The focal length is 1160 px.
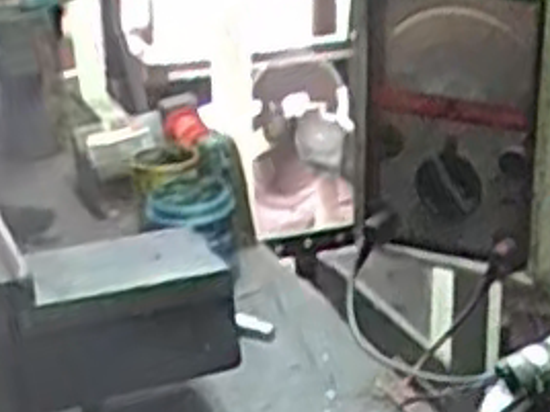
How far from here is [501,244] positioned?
665 millimetres

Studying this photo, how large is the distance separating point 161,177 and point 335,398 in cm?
39.1

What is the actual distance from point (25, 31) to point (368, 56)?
0.89m

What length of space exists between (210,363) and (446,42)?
450 millimetres

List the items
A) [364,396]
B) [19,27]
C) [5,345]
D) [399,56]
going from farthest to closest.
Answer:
[19,27] → [364,396] → [5,345] → [399,56]

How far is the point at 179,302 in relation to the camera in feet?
3.21

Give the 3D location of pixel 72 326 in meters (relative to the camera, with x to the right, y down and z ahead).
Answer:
(-0.162, 0.097, 0.949)

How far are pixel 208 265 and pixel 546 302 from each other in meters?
0.36

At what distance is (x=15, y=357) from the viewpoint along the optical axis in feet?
3.08

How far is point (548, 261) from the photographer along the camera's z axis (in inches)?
26.42

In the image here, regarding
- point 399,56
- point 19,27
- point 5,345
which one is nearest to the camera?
point 399,56

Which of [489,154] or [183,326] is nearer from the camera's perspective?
[489,154]

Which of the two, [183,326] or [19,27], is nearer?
[183,326]

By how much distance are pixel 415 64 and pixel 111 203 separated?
859 millimetres

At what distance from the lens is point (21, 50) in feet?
5.10

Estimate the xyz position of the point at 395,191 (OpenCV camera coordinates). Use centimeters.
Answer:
(7.3, -0.9, 70.5)

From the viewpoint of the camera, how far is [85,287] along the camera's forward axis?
93.4cm

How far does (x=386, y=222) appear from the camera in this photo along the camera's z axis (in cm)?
71.1

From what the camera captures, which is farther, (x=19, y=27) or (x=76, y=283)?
(x=19, y=27)

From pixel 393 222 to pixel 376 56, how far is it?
104mm

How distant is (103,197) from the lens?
151.8 cm

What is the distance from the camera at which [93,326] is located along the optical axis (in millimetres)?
959

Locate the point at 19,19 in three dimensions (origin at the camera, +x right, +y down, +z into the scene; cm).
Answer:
(-31.2, -22.9, 144.0)
